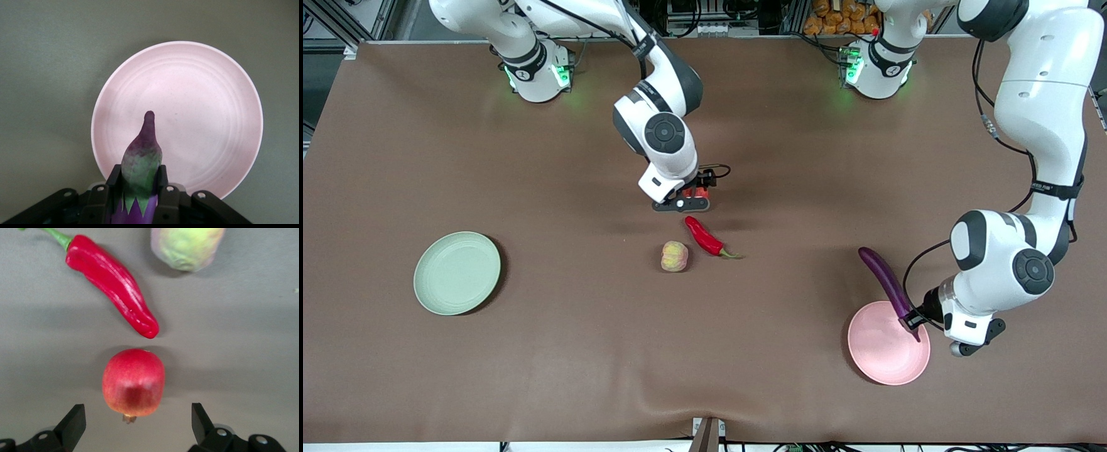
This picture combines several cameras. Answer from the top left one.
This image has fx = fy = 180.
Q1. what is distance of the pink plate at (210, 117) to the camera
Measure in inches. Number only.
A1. 9.0

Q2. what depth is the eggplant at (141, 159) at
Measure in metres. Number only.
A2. 0.136

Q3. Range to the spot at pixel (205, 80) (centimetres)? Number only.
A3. 22.1

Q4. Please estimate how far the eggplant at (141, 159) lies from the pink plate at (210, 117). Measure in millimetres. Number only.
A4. 128

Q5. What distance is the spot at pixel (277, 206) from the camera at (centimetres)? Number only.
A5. 26.7

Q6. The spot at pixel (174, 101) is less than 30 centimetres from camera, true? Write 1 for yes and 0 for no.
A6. 1

